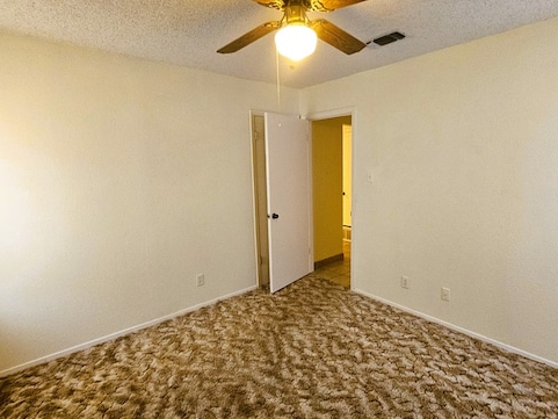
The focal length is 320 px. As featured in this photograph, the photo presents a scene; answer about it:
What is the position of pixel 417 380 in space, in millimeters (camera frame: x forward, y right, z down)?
(2058, 936, 1150)

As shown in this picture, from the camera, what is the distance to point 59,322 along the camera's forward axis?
2638 mm

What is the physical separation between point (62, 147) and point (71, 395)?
5.65ft

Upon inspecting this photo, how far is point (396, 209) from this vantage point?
9.90ft

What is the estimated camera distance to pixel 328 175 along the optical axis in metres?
4.60

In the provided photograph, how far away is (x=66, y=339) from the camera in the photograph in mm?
2677

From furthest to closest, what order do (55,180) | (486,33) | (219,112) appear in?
(219,112) > (55,180) > (486,33)

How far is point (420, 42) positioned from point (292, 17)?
1.36 m

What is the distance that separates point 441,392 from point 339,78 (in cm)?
300

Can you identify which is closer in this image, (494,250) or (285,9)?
(285,9)

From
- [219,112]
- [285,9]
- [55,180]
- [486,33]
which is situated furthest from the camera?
[219,112]

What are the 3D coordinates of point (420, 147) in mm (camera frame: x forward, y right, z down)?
(2763, 1290, -558)

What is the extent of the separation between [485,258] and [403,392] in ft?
4.08

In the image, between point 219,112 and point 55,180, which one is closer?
point 55,180

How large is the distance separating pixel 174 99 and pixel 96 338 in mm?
2166

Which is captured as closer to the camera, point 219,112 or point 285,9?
point 285,9

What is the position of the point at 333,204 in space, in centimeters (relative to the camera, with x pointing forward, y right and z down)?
(473, 84, -7)

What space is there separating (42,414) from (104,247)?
117 cm

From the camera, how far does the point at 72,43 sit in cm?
253

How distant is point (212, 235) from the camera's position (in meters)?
3.40

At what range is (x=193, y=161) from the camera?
10.5ft

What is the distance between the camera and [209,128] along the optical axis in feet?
10.7

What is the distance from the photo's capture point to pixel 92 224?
273cm
